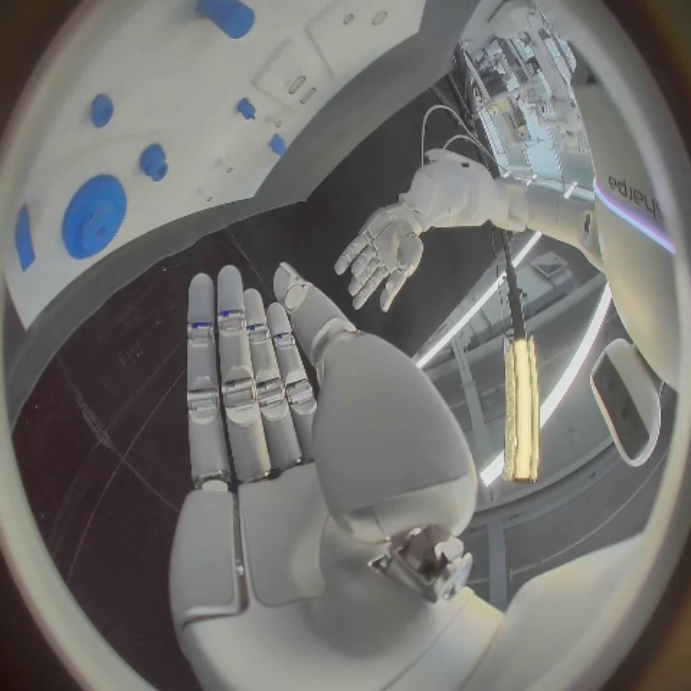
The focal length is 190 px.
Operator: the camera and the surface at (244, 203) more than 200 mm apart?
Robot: Yes.
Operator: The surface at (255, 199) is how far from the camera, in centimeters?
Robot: 36.1 cm.
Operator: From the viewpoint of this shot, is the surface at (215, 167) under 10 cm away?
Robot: No.
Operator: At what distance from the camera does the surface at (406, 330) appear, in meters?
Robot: 1.320 m.
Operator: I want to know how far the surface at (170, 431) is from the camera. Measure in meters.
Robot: 0.523 m.
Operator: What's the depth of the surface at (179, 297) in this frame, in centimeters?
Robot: 60.8 cm.
